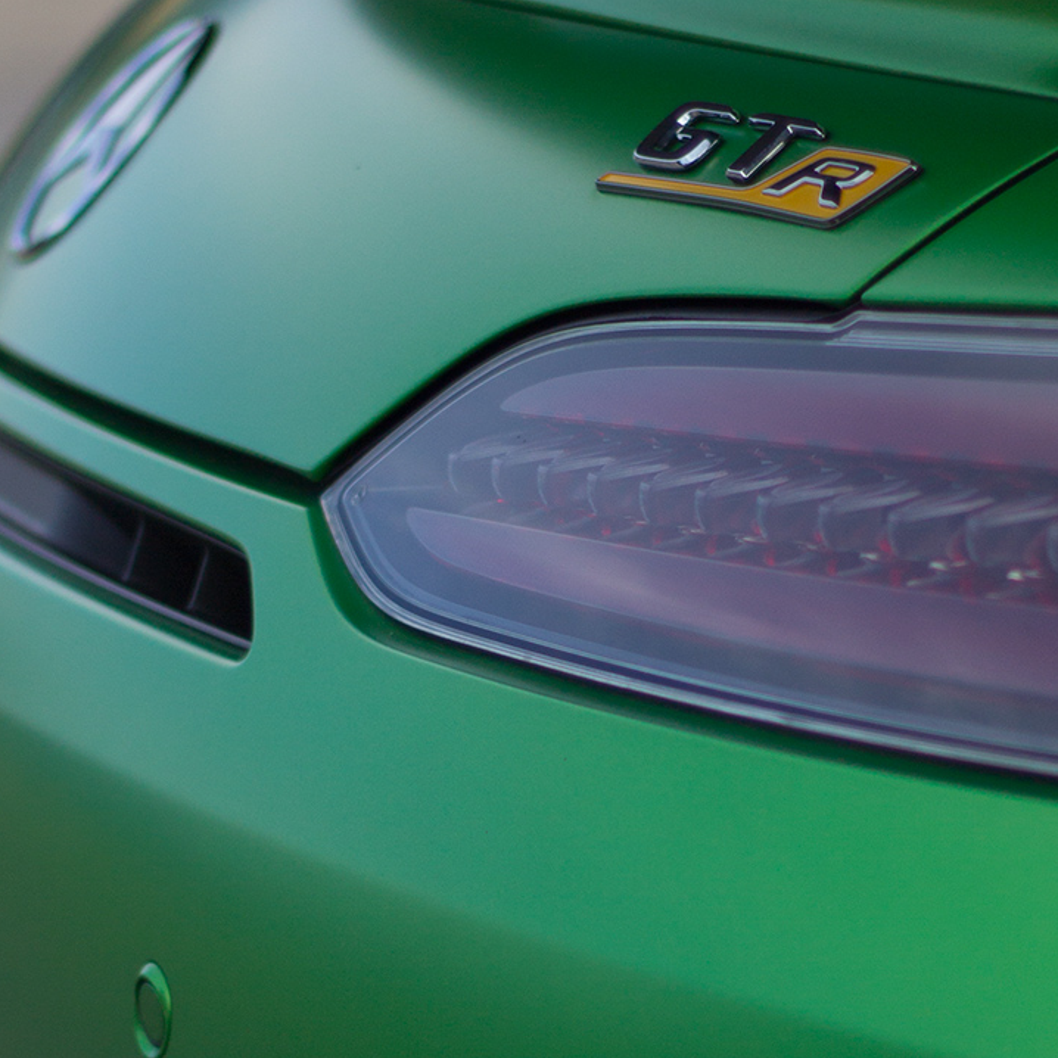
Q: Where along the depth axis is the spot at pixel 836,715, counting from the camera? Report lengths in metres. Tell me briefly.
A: Approximately 1.3 metres.
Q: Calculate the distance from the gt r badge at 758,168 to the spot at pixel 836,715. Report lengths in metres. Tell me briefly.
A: Approximately 0.2 metres.
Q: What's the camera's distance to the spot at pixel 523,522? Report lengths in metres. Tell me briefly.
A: Close to 1.5 metres.
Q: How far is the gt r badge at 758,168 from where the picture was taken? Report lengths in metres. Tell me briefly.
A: It's about 1.4 metres away.
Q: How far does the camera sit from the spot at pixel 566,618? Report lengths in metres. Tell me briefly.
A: Roughly 1.4 metres from the viewpoint.
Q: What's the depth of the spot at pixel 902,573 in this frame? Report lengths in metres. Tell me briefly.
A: Roughly 1.4 metres from the viewpoint.
